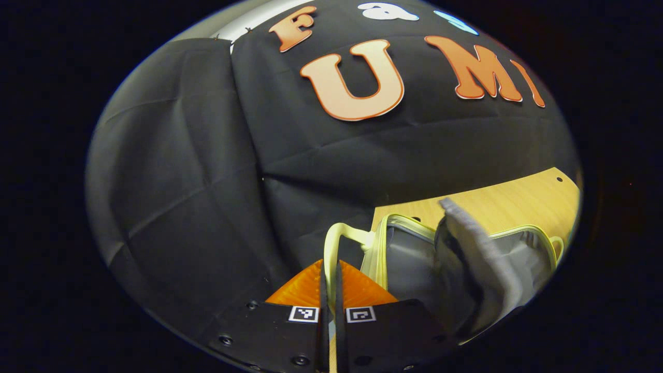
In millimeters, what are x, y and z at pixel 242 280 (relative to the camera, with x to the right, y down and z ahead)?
(-256, 299, 351)

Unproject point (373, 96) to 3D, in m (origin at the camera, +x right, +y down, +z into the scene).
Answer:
(0.125, -0.312, 0.407)

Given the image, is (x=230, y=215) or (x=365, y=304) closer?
(x=365, y=304)

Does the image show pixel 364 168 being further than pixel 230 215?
Yes

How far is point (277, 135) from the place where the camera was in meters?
0.541

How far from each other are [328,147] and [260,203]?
306mm

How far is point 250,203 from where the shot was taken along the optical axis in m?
0.463

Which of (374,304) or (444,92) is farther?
(444,92)

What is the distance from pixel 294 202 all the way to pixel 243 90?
0.576 metres

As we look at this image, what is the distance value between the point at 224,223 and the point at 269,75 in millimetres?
591

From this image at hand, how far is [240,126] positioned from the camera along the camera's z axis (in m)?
0.483

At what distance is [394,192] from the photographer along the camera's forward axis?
56.6 cm

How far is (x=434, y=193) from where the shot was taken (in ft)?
1.711

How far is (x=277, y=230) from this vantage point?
56.7 centimetres

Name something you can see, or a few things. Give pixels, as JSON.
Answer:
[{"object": "suitcase", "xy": [466, 259]}]

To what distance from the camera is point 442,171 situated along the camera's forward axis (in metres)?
0.470

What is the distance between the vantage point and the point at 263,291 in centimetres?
39.1

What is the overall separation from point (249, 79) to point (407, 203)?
33.38 inches
